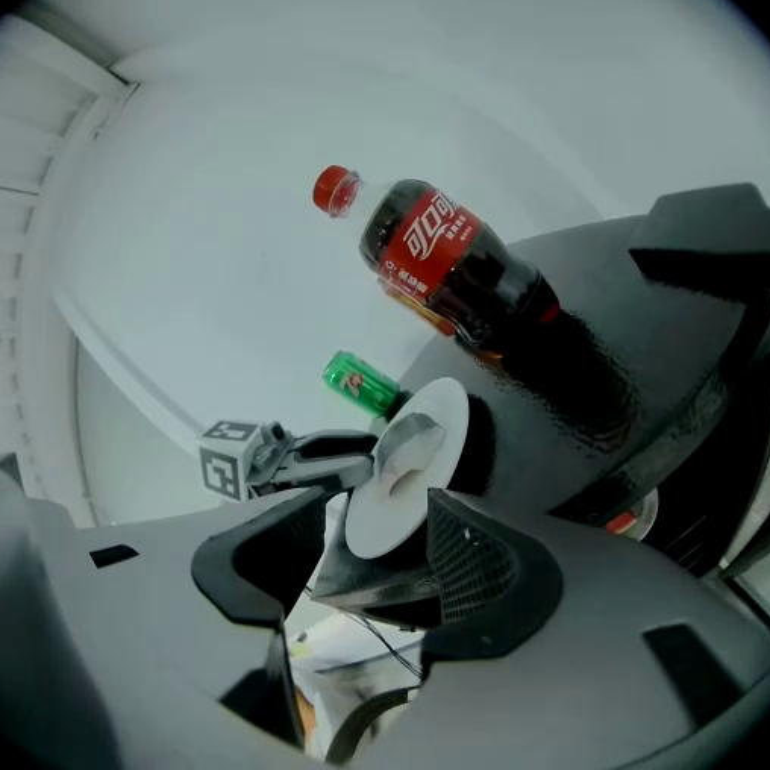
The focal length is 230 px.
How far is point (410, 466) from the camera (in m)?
0.161
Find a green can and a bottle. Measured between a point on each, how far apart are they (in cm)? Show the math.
Green can: pixel (349, 375), depth ≈ 32.8 cm
Bottle: pixel (422, 243), depth ≈ 10.0 cm
Difference across the image ≈ 8.4 cm
Depth difference = 32.8 − 10.0 = 22.8 cm
Total distance = √(difference across the image² + depth difference²) = √(8.4² + 22.8²) = 24.3 cm
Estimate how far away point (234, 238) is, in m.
0.416
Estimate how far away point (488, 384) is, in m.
0.151
